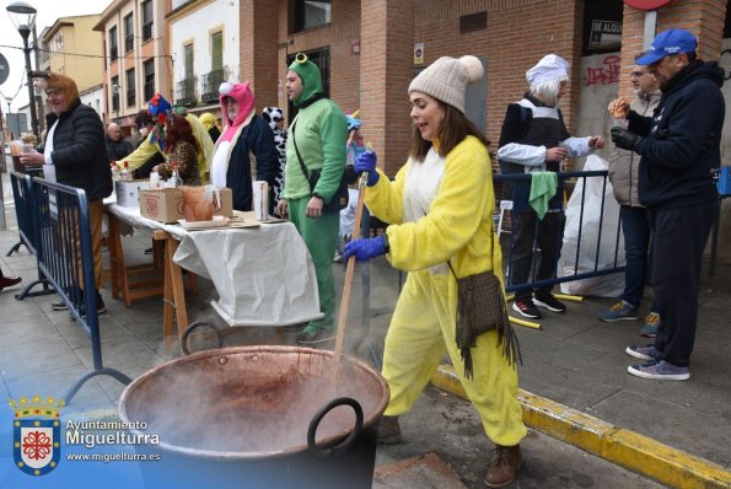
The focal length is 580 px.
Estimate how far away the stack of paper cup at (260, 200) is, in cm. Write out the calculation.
Endpoints: (260, 180), (261, 221)
Real span ≈ 29.1 cm
Apparent span = √((261 - 260)² + (221 - 180)²) = 41 px
Distance = focal length × real span / apparent span = 580 × 29.1 / 41 = 411.7 cm
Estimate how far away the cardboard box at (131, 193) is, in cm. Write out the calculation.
Endpoints: (114, 186), (149, 186)
Real span ≈ 31.5 cm
Apparent span = 149 - 114 = 35 px
Distance = focal length × real span / apparent span = 580 × 31.5 / 35 = 522.0 cm
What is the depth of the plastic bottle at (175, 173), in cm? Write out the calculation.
Endpoints: (171, 162), (177, 186)
Real span ≈ 21.3 cm
Apparent span = √((177 - 171)² + (186 - 162)²) = 25 px
Distance = focal length × real span / apparent span = 580 × 21.3 / 25 = 494.2 cm
